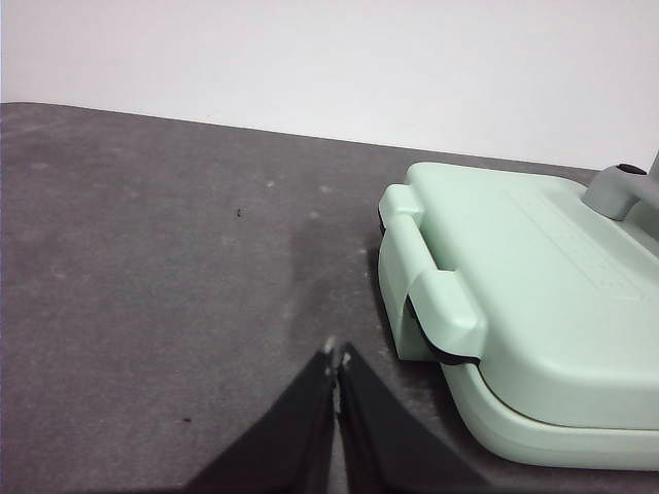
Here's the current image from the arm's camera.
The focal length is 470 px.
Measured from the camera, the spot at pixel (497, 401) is 21.9 cm away.
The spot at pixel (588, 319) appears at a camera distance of 23.1 cm.
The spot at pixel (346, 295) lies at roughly 36.3 cm from the camera.
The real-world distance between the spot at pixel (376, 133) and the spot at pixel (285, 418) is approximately 66.2 cm.
